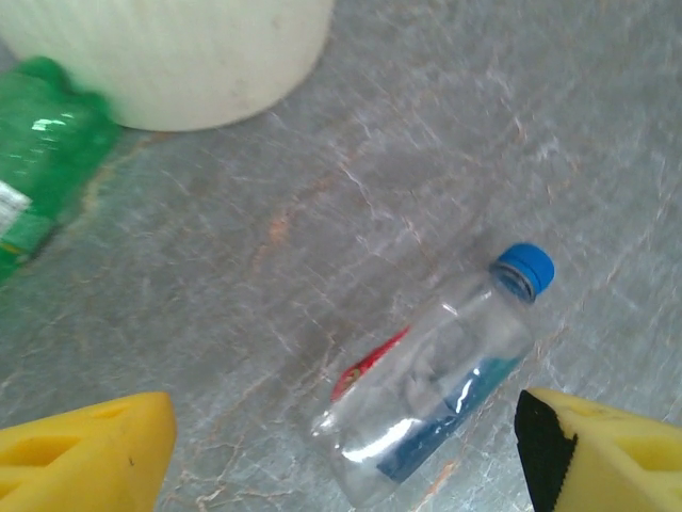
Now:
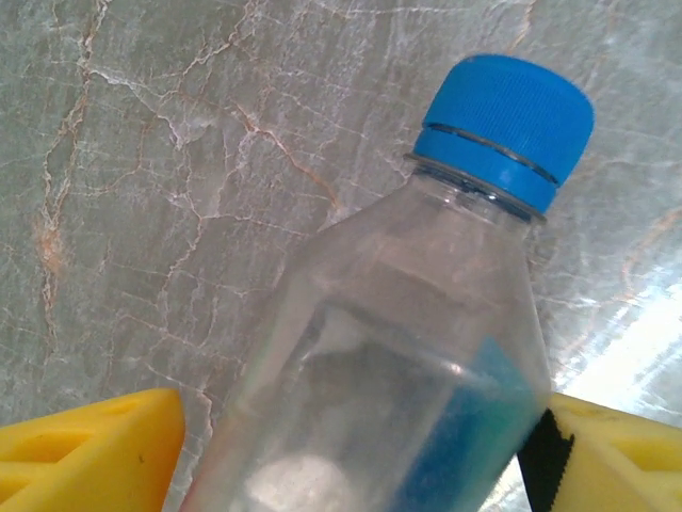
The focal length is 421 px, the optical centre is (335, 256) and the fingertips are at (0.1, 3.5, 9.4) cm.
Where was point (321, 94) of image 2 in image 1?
[442, 230]
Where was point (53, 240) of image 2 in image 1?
[280, 226]
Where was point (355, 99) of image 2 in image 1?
[455, 238]
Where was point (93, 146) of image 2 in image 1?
[327, 197]
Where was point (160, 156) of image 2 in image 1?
[360, 218]
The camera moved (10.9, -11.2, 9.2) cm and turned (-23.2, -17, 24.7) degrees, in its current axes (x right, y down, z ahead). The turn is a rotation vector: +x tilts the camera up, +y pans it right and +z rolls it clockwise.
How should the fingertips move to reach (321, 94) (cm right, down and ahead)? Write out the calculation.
Same point in image 1: (442, 230)
Lens distortion: small
With the camera's turn undone = (442, 230) rotated by (23.2, 17, -24.7) degrees = (545, -60)
Shift in x = 545 - 321 = 224 px
Pixels from centre = 545 - 335 = 210 px
Depth = (focal length · move right - pixels from centre · move ahead) / shift = (421 · 10.9 - 210 · 9.2) / 224 = (4588.9 - 1932) / 224 = 2656.9 / 224 = 11.9 cm
Right of the camera = (x - centre x) · depth / focal length = (321 - 335) · 11.9 / 421 = -0.4 cm
Down from the camera = (y - centre y) · depth / focal length = (94 - 256) · 11.9 / 421 = -4.6 cm
From the fingertips = (right, down, depth) - fingertips = (-0.4, -4.6, 11.9) - (0.1, 3.5, 9.4) = (-0.5, -8.1, 2.5) cm
Between the fingers? no
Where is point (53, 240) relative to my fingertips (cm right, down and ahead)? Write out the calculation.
Same point in image 1: (280, 226)
Lens distortion: small
With the camera's turn undone = (280, 226) rotated by (23.2, 17, -24.7) degrees = (356, 45)
Shift in x = 356 - 53 = 303 px
Pixels from centre = 356 - 335 = 21 px
Depth = (focal length · move right - pixels from centre · move ahead) / shift = (421 · 10.9 - 21 · 9.2) / 303 = (4588.9 - 193.2) / 303 = 4395.7 / 303 = 14.5 cm
Right of the camera = (x - centre x) · depth / focal length = (53 - 335) · 14.5 / 421 = -9.7 cm
Down from the camera = (y - centre y) · depth / focal length = (240 - 256) · 14.5 / 421 = -0.6 cm
From the fingertips = (right, down, depth) - fingertips = (-9.7, -0.6, 14.5) - (0.1, 3.5, 9.4) = (-9.8, -4.1, 5.1) cm
Between the fingers? no
